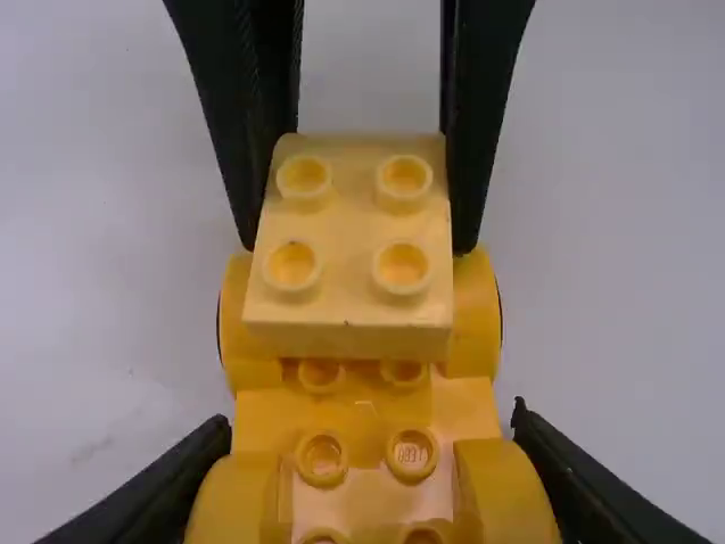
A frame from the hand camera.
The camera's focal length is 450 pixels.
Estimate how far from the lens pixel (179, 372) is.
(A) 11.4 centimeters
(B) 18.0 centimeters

A

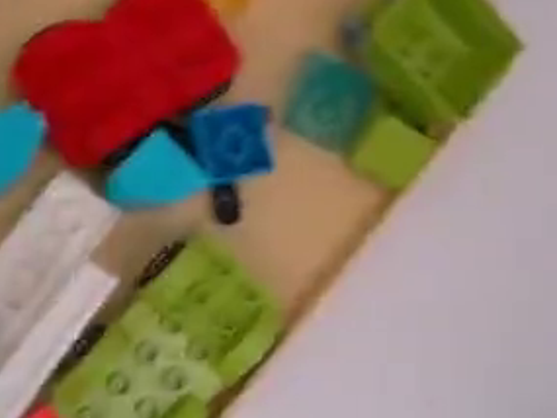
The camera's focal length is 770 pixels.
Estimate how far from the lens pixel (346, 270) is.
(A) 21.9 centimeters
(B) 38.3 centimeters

B

